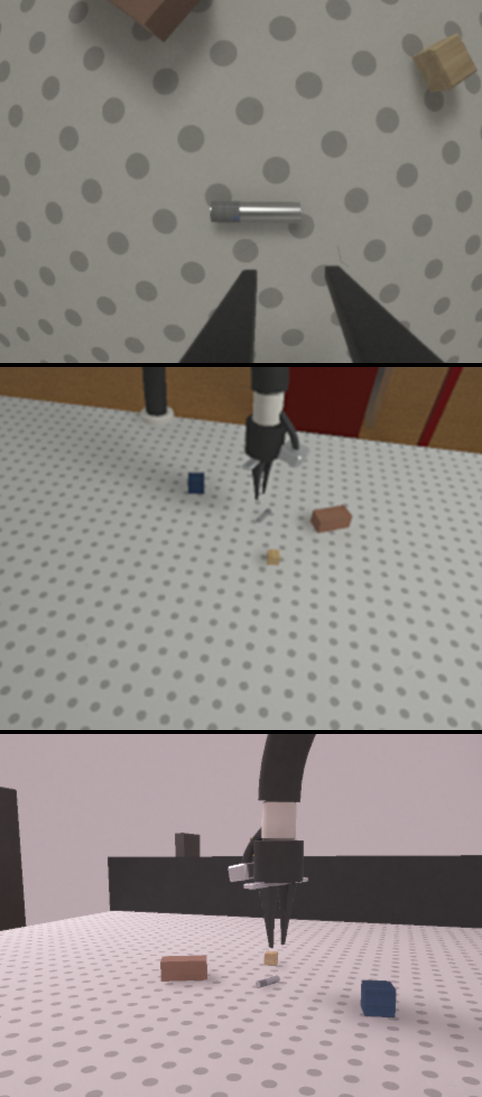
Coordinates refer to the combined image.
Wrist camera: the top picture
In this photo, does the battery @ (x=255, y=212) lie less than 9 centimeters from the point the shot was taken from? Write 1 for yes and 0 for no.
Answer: 0
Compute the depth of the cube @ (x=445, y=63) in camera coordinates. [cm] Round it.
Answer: 12
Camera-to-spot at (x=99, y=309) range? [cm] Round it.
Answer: 18
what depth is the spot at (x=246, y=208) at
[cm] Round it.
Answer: 15
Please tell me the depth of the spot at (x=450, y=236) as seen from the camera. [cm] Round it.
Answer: 16
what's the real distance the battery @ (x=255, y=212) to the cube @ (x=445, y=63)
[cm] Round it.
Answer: 12
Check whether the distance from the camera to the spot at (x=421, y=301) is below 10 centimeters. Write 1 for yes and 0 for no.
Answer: 0
